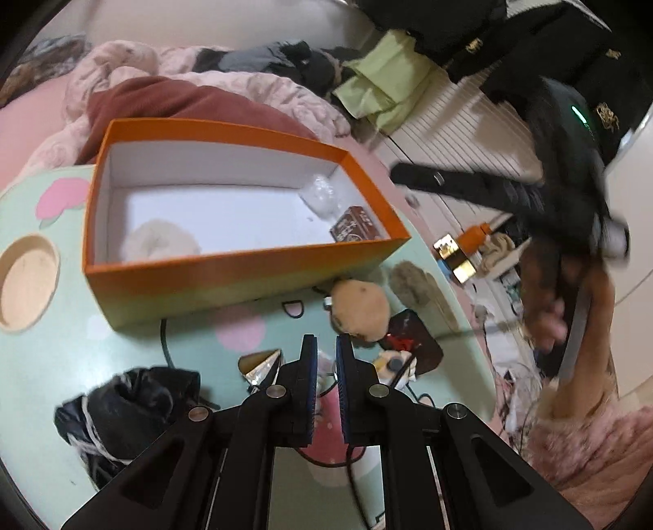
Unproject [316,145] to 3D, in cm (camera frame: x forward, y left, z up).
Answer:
(22.8, 0.9, 13.1)

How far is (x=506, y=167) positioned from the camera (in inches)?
25.22

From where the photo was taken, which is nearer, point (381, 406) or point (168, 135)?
point (381, 406)

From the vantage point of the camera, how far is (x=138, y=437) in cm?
6.6

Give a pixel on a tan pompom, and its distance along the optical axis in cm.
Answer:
(358,306), 18.9 cm

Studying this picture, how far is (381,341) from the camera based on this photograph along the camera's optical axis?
19.8 cm

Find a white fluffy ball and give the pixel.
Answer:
[157, 245]

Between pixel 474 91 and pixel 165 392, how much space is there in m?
1.126

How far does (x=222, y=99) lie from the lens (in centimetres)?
23.0

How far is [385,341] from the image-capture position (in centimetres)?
19.6

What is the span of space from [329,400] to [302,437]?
0.325 ft

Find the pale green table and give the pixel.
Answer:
(49, 350)

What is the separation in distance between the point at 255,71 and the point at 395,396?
0.995m

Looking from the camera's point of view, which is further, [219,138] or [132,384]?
[219,138]

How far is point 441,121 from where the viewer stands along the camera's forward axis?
2.580 feet

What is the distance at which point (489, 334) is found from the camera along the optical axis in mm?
673

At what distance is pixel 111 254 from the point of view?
12.6 centimetres

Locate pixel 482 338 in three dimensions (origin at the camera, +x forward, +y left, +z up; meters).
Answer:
(0.671, -0.492, -0.194)

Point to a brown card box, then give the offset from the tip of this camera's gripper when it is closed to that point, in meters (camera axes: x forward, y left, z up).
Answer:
(352, 226), offset (0.110, -0.026, 0.084)

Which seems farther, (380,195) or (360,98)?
(360,98)

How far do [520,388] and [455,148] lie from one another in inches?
34.94

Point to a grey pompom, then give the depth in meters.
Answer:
[413, 281], 0.265 meters

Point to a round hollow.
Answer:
(27,281)
